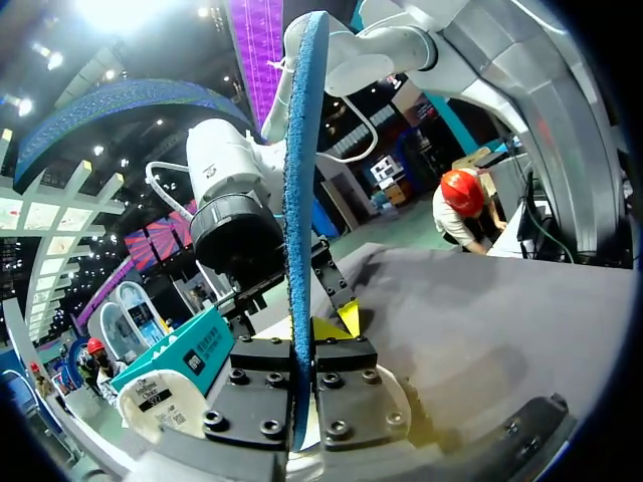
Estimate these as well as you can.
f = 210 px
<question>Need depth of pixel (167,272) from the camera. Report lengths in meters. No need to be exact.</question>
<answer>5.9m</answer>
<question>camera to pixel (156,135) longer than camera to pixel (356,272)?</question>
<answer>yes</answer>
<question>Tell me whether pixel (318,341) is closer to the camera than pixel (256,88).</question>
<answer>yes</answer>
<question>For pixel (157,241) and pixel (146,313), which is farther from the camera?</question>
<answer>pixel (157,241)</answer>
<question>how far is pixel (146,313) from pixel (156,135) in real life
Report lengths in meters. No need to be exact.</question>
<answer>4.7m</answer>
